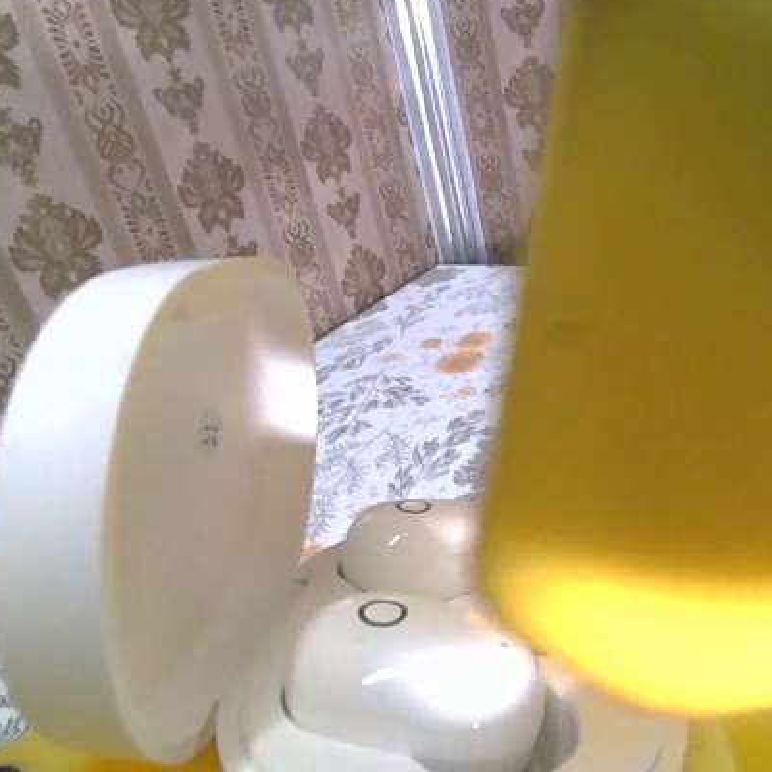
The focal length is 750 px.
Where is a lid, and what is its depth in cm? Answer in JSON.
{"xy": [133, 541], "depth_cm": 4.9}
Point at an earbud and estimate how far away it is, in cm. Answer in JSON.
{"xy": [393, 672], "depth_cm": 5.5}
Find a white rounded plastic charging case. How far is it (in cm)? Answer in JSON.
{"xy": [151, 595], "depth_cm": 5.2}
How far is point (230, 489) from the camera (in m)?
0.070
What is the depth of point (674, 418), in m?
0.032
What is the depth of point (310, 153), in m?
0.698
